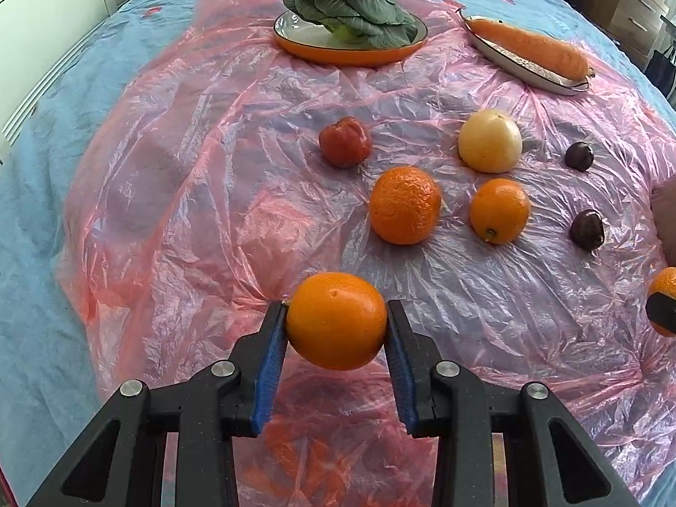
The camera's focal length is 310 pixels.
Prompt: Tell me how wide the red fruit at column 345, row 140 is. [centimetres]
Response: approximately 3.3 cm

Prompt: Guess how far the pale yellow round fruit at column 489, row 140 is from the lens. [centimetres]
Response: approximately 19.5 cm

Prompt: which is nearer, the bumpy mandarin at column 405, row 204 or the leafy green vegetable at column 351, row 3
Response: the bumpy mandarin

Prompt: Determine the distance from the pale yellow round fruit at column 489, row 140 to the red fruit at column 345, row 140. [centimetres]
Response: approximately 10.3 cm

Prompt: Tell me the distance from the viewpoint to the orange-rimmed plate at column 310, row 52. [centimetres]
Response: approximately 26.1 cm

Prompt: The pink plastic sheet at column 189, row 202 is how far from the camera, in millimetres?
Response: approximately 161 mm

